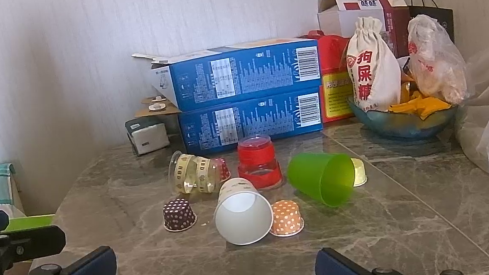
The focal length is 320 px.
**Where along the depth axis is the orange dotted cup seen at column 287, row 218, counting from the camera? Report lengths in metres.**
~0.376 metres

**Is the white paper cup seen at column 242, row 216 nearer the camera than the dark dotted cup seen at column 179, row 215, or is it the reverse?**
The white paper cup

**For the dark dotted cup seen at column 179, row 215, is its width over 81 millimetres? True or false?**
False

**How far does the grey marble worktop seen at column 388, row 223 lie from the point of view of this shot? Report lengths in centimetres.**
~35.2 centimetres

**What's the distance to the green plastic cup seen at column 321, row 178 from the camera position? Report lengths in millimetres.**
~386 millimetres

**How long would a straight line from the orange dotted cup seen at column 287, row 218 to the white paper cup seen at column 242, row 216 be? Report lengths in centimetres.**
~5.7 centimetres

